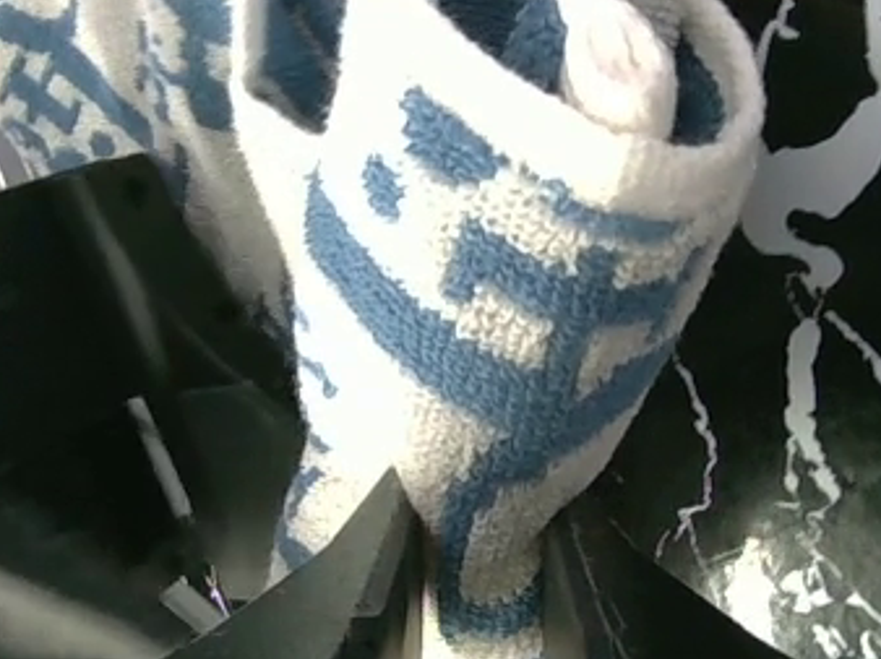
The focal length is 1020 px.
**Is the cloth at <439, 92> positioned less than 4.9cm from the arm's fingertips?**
No

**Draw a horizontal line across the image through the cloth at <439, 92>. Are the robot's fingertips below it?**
Yes

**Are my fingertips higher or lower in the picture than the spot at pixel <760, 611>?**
Higher

